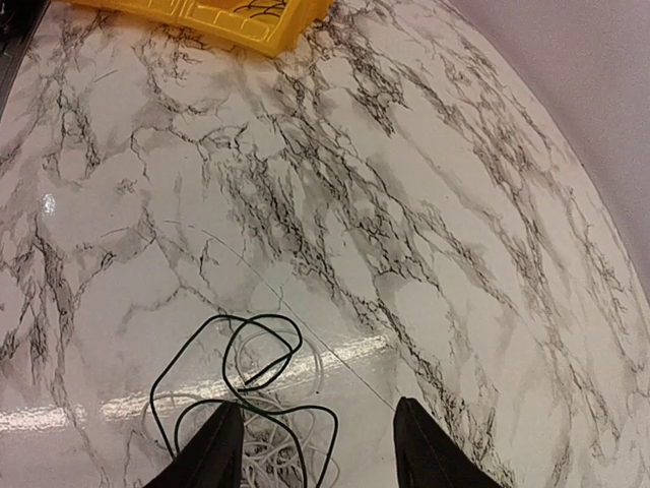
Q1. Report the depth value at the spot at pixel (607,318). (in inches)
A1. 11.4 inches.

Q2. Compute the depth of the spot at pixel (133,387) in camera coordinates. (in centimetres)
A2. 18.3 centimetres.

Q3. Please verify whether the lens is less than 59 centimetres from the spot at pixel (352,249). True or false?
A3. True.

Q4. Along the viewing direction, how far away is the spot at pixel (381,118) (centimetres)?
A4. 32.7 centimetres.

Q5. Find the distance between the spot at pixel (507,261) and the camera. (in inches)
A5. 11.2 inches.

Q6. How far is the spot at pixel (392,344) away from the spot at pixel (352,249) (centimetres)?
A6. 7.4 centimetres.

